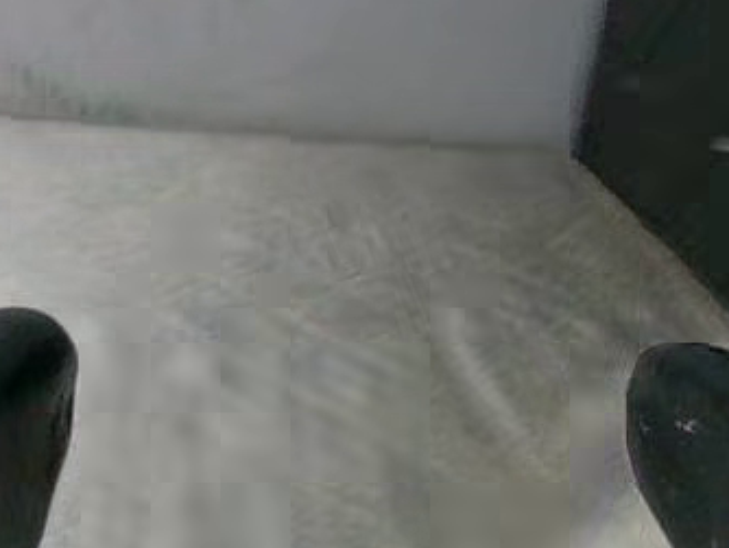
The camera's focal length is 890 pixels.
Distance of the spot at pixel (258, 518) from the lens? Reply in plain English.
The z-distance from the camera to the spot at pixel (258, 518) is 62.2 cm.
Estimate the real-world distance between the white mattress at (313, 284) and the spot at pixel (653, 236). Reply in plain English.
A string stretched from the white mattress at (313, 284) to the spot at pixel (653, 236) would measure 47.5 cm.
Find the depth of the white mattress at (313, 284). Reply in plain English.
The white mattress at (313, 284) is at a depth of 94.8 cm.
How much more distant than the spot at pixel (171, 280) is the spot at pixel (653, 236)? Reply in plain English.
The depth offset of the spot at pixel (653, 236) relative to the spot at pixel (171, 280) is 24.5 cm.
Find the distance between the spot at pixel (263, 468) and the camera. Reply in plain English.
From the lens, the spot at pixel (263, 468) is about 67.2 cm away.
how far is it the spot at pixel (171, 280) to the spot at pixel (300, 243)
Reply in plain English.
A straight line from the spot at pixel (171, 280) to the spot at pixel (300, 243) would be 17.6 cm long.
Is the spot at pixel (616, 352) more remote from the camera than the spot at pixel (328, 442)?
yes
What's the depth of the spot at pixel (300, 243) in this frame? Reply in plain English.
In camera coordinates, the spot at pixel (300, 243) has a depth of 103.2 cm.
